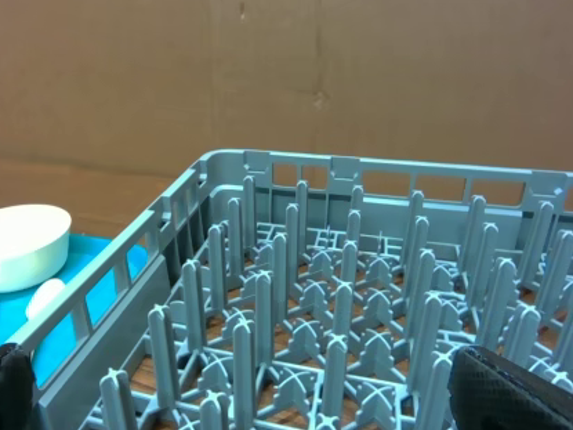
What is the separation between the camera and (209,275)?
1.305ft

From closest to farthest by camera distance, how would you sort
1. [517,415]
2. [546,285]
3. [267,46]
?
[517,415] → [546,285] → [267,46]

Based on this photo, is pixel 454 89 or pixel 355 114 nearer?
pixel 454 89

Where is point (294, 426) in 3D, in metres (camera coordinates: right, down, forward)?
(0.004, 0.135, 0.290)

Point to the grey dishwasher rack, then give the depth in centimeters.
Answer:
(383, 318), 37.8 centimeters

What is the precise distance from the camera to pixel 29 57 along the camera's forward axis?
68.0 centimetres

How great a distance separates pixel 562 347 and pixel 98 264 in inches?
12.99

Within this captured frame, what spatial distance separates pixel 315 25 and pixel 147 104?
0.28m

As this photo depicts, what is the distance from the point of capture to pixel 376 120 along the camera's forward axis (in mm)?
580

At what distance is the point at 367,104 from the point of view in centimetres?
57.5

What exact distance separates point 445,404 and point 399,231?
0.26 meters

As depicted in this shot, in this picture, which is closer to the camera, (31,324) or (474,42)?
(31,324)

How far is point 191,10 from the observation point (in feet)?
1.91

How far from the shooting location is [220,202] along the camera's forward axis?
497 millimetres

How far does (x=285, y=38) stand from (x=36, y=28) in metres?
0.40

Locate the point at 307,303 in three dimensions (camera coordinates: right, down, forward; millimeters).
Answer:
(16, 75, 388)

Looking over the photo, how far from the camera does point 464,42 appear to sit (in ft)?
1.71

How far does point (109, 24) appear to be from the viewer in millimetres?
619
